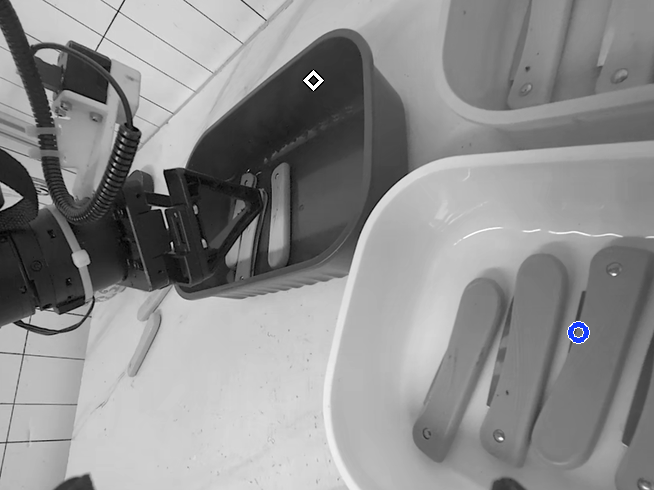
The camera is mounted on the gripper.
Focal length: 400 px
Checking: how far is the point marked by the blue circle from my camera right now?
197 mm

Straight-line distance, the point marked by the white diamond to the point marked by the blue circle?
249 mm

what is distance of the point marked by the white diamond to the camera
333 mm

